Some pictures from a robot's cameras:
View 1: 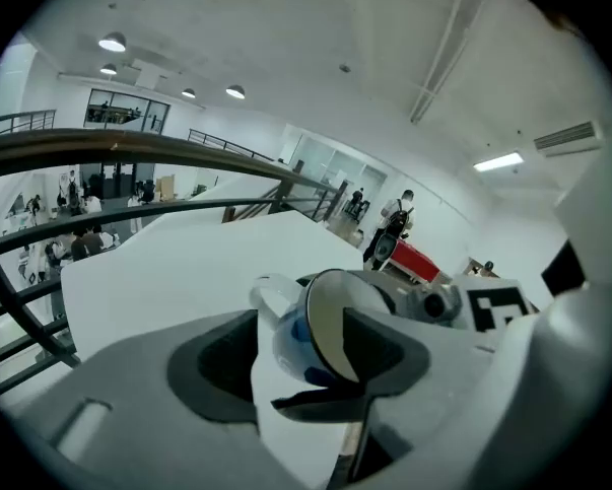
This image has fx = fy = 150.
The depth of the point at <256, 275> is 1.4 feet.
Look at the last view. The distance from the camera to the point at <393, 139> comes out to 9.8 feet.
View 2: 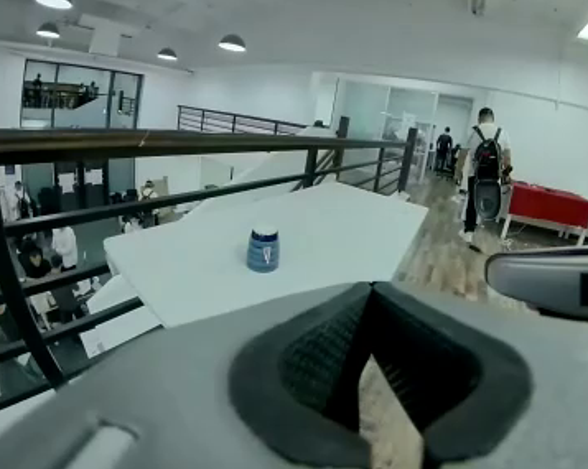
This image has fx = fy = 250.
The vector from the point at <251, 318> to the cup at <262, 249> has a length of 1.7 feet.
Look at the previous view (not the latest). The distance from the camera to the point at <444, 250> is 11.2 feet.
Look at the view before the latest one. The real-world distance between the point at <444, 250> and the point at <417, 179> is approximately 6.8 feet.
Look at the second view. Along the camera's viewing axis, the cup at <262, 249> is 2.0 feet out.
